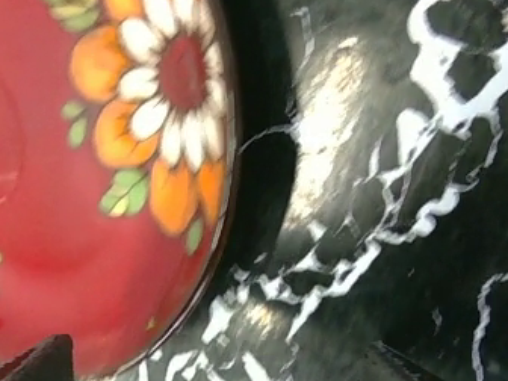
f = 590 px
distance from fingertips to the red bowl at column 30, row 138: 9.3 cm
